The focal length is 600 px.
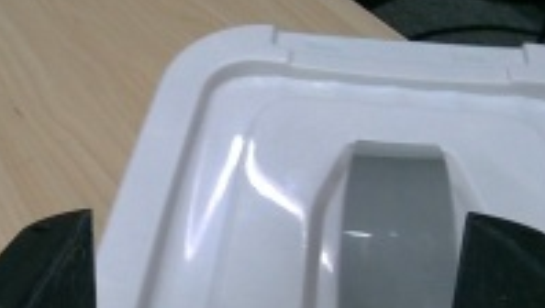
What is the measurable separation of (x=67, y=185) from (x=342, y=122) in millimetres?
200

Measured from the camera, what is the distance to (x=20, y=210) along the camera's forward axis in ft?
1.10

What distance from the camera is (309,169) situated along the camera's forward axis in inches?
7.87

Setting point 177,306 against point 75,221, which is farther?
point 177,306

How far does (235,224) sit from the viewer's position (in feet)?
0.61

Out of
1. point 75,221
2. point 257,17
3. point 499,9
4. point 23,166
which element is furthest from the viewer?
point 499,9

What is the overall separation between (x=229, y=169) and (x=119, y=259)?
0.167ft

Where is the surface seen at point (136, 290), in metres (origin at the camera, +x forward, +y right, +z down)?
(0.159, -0.038, 0.037)

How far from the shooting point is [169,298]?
0.17m

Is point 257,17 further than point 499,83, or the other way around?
point 257,17

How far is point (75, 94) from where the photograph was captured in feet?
1.31

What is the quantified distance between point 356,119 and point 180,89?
0.206 ft

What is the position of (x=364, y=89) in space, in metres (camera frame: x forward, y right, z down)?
(0.224, 0.033, -0.023)

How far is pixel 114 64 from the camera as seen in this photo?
0.42 meters

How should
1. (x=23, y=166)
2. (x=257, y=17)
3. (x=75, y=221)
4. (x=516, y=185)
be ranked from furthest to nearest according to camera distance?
(x=257, y=17), (x=23, y=166), (x=516, y=185), (x=75, y=221)

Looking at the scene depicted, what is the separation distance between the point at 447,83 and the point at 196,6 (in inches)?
11.28

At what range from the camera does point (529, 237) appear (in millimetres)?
91

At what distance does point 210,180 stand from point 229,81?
0.146 feet

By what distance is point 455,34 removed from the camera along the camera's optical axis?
1.57 m

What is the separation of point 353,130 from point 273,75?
3.7 centimetres

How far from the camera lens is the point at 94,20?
451 mm

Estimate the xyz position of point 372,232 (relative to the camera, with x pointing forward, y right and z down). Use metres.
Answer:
(0.141, 0.023, 0.019)

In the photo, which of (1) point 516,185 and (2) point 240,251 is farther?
(1) point 516,185
